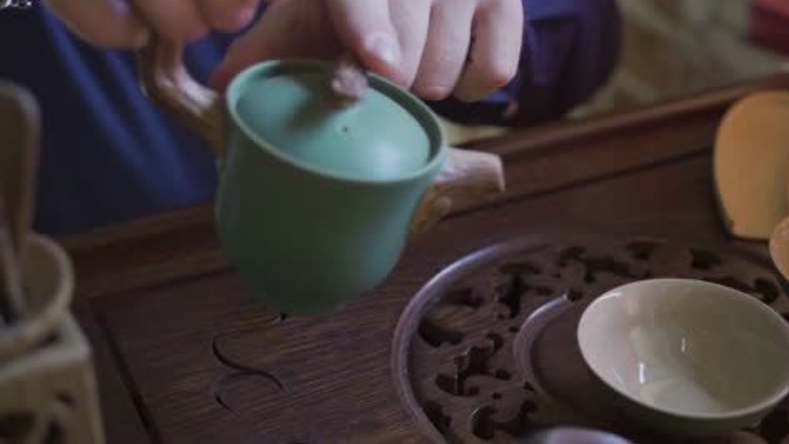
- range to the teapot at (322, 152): 56.1 centimeters
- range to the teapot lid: 57.1 centimeters
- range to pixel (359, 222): 56.8 centimeters
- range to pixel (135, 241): 70.6 centimeters
